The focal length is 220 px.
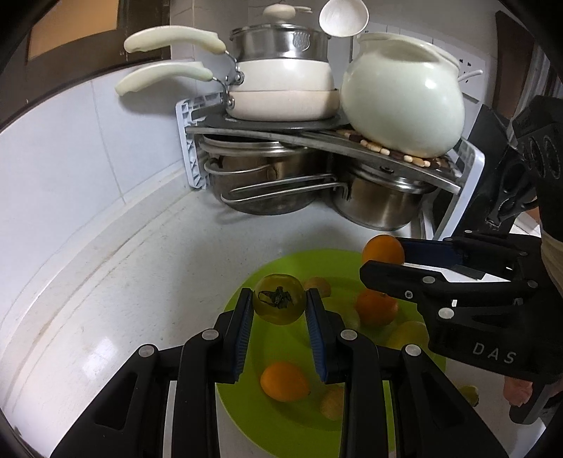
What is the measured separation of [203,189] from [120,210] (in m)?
0.16

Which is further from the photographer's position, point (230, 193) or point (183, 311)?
point (230, 193)

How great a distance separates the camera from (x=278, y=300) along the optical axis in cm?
10.7

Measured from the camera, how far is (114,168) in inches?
9.09

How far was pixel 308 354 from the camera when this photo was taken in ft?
0.57

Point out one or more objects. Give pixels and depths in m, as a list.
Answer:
- small orange fruit [284,382]: 0.132 m
- grey metal shelf [247,133]: 0.241 m
- round lime-green plastic plate [246,415]: 0.121 m
- dark dried calyx [279,299]: 0.107 m
- glossy pale-green ceramic jar [404,102]: 0.146 m

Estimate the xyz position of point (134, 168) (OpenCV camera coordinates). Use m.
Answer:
(-0.220, -0.107, 0.263)

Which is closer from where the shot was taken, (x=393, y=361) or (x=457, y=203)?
(x=393, y=361)

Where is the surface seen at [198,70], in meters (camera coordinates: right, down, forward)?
(-0.103, -0.213, 0.198)

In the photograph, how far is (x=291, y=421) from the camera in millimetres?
124

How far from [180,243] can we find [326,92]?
28.0 centimetres

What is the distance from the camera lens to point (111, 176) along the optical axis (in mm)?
231

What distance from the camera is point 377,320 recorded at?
0.17m

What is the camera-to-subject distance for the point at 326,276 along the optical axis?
0.756ft

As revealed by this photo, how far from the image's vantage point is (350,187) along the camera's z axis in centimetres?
28.2

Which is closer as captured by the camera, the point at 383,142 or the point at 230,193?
the point at 383,142

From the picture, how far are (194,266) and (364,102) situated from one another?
26.5 centimetres

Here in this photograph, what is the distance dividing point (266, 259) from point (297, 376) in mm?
150
